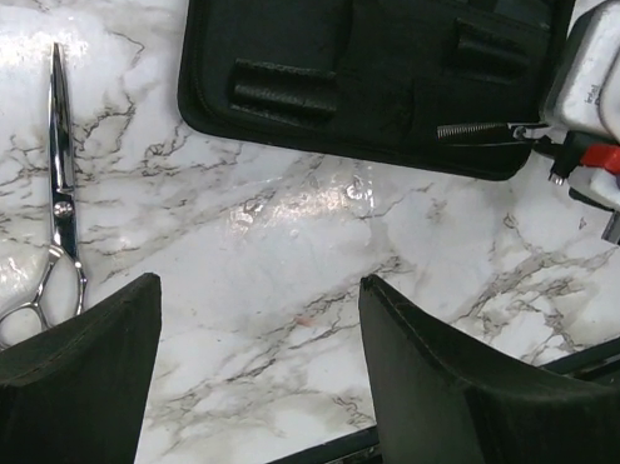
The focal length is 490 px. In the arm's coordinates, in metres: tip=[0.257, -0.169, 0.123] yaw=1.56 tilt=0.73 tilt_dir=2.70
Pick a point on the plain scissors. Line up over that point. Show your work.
Plain scissors: pixel (62, 159)
Spot straight below the gripper: (192, 213)
Gap right in the image ~ -0.058 m
Gap up in the image ~ 0.030 m
Image right, in the arm's axes = (cos(yaw), sin(yaw)) = (cos(1.56), sin(1.56)) = (0.011, 1.000)
Image up, in the arm's axes = (-sin(yaw), cos(yaw)) = (-1.000, 0.011)
Move = gap right * image right + gap up * image up = -0.058 * (0.011, 1.000) + 0.030 * (-1.000, 0.011) = (-0.031, -0.058) m
New position = tip + move = (0.257, -0.169) + (-0.031, -0.058) = (0.226, -0.227) m
Length of the move = sqrt((-0.031)**2 + (-0.058)**2) = 0.066 m
Already lined up (within 0.02 m)? 0.066 >= 0.02, so no
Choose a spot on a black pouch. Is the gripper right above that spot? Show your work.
Black pouch: pixel (348, 35)
Spot straight below the gripper: (192, 213)
Gap right in the image ~ 0.080 m
Gap up in the image ~ 0.088 m
Image right, in the arm's axes = (cos(yaw), sin(yaw)) = (cos(1.56), sin(1.56)) = (0.011, 1.000)
Image up, in the arm's axes = (-sin(yaw), cos(yaw)) = (-1.000, 0.011)
Move = gap right * image right + gap up * image up = 0.080 * (0.011, 1.000) + 0.088 * (-1.000, 0.011) = (-0.087, 0.081) m
New position = tip + move = (0.257, -0.169) + (-0.087, 0.081) = (0.170, -0.088) m
Length of the move = sqrt((-0.087)**2 + 0.081**2) = 0.119 m
Lined up (within 0.02 m)? 0.119 >= 0.02, so no
